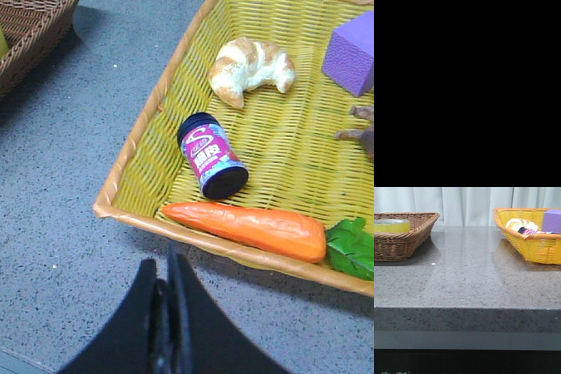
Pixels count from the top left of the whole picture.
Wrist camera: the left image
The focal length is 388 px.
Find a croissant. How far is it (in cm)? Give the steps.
Pixel: (251, 70)
Edge pixels: (209, 83), (288, 56)
Apparent span = sqrt((288 - 209)^2 + (83 - 56)^2) = 83 px
Real span: about 9.6 cm
Depth = focal length * real span / apparent span = 388 * 9.6 / 83 = 44.9 cm
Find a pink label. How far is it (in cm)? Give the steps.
Pixel: (212, 155)
Edge pixels: (187, 118), (232, 195)
Apparent span = sqrt((232 - 187)^2 + (195 - 118)^2) = 89 px
Real span: about 8.8 cm
Depth = focal length * real span / apparent span = 388 * 8.8 / 89 = 38.4 cm
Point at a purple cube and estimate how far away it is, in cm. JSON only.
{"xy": [368, 53], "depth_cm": 41.7}
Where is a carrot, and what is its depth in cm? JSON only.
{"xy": [248, 229], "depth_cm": 32.8}
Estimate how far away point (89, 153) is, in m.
0.44
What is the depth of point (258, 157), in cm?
42.0
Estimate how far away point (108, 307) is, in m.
0.33
